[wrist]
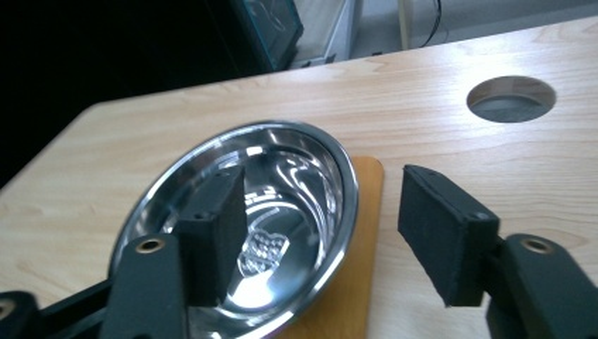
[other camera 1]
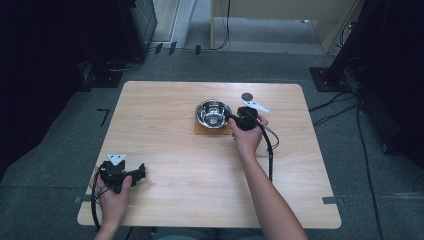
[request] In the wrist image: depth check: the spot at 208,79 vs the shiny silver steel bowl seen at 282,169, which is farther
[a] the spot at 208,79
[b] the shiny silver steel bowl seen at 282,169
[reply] a
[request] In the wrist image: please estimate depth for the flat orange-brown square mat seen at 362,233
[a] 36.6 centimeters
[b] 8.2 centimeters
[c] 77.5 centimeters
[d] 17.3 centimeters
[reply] d
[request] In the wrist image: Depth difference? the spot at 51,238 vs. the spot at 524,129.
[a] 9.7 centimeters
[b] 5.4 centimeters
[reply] a
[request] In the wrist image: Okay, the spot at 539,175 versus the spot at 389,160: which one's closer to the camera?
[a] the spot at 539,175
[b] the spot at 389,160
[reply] a
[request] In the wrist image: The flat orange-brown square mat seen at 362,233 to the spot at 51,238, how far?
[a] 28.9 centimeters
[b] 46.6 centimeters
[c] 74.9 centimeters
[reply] a
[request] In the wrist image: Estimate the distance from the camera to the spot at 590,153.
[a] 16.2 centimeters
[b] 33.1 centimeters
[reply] a
